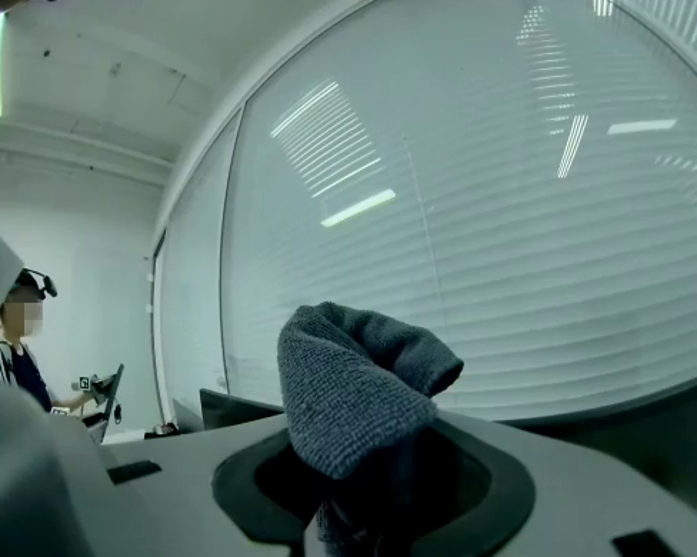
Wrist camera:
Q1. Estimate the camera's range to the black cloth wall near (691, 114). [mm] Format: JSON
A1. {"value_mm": null}

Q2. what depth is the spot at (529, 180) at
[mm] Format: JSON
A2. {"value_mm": 220}

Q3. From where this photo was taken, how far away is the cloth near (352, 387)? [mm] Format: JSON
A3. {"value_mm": 63}

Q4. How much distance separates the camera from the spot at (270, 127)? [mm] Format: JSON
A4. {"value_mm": 661}

